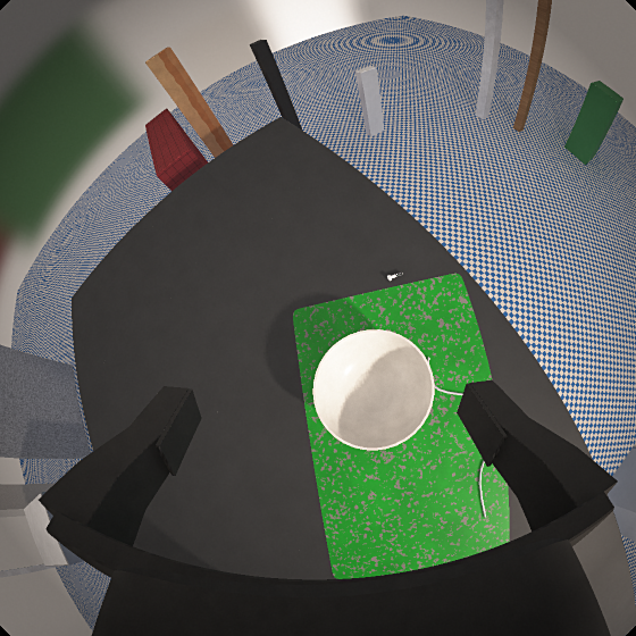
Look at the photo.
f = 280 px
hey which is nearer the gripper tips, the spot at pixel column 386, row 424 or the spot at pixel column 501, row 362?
spot at pixel column 386, row 424
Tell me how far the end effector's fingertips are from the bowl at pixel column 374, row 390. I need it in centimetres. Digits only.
32.2
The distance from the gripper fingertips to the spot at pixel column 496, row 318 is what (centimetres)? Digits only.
40.1
